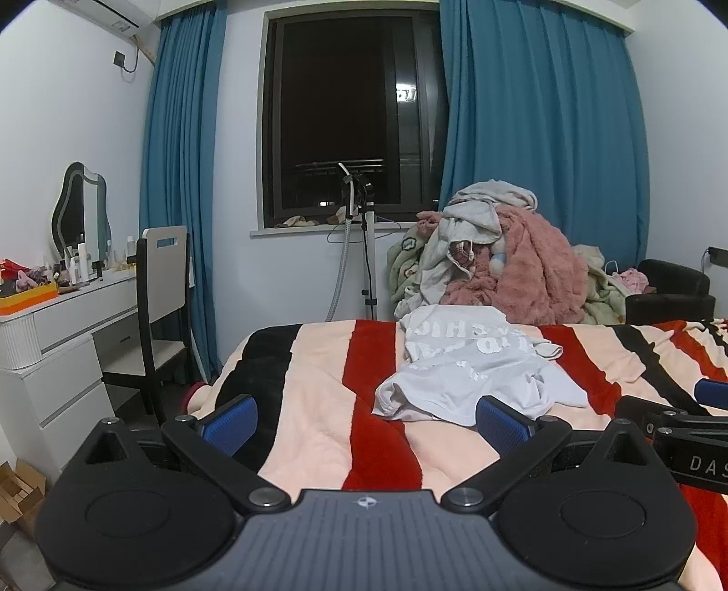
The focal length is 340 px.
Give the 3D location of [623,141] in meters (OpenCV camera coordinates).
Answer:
(1.606, -1.113, 1.463)

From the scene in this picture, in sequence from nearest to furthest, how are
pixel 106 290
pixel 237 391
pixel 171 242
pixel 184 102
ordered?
pixel 237 391 → pixel 106 290 → pixel 171 242 → pixel 184 102

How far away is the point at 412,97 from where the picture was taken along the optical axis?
165.6 cm

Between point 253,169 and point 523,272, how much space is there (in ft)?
4.833

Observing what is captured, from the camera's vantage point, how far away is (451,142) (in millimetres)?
1544

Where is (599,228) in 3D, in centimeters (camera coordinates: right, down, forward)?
(138.8, -53.9, 164.4)

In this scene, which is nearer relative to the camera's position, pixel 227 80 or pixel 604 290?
pixel 604 290

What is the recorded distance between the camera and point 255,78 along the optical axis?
1531 mm

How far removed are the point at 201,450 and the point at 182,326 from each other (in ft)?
5.042

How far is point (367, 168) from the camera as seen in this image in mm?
1792

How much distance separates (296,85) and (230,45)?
54.5 cm

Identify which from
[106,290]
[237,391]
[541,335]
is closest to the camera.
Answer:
[237,391]

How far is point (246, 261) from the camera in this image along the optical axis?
1808 mm

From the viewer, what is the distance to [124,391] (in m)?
1.498

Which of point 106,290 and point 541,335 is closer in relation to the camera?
point 541,335

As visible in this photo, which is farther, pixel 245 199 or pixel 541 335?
pixel 245 199

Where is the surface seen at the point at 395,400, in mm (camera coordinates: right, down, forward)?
(35, 107, 433)

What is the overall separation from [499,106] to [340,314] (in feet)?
4.734

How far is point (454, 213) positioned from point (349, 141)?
0.842 meters

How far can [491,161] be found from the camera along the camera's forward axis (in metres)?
1.572

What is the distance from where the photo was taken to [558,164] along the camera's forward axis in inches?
61.90

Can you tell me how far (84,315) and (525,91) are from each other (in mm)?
2319

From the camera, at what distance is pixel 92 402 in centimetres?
86.5
